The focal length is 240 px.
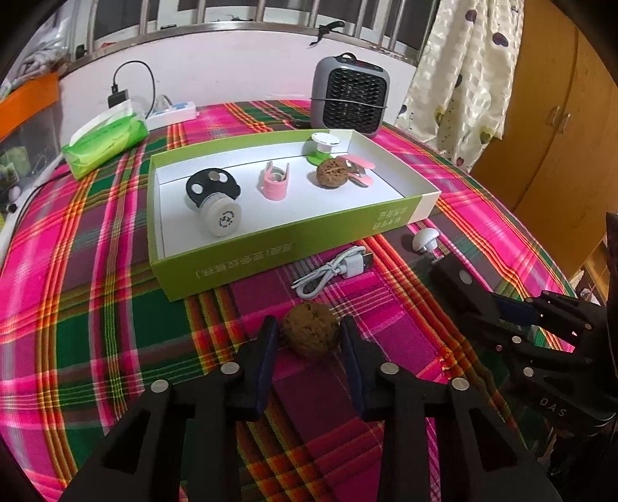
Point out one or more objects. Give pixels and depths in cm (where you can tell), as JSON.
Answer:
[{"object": "tabletop", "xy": [97, 308]}, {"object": "green box", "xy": [270, 247], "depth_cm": 13.4}, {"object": "loose walnut", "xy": [311, 335], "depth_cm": 10.7}]

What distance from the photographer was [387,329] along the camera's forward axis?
0.137m

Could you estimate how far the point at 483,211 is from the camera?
274mm

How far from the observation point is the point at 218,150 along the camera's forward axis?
0.205 m

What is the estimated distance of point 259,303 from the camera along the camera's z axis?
0.137 meters

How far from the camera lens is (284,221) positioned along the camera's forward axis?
0.183 m

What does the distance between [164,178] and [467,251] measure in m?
0.311

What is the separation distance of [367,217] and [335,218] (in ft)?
0.105

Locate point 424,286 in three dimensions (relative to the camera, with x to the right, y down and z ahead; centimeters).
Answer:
(8.8, 1.8, 16.4)

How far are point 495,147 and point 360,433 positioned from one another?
1.069m

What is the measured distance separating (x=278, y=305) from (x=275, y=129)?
29.9cm

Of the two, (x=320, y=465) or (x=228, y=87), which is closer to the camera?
(x=320, y=465)

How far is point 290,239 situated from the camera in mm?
138

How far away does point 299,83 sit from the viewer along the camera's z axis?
491 mm

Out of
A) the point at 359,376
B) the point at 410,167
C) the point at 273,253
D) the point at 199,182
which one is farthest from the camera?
the point at 410,167

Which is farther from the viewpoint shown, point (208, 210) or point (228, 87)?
point (228, 87)

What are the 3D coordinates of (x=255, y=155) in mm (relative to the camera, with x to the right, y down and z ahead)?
(-57, -115, 231)

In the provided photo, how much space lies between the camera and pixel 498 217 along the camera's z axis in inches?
10.77
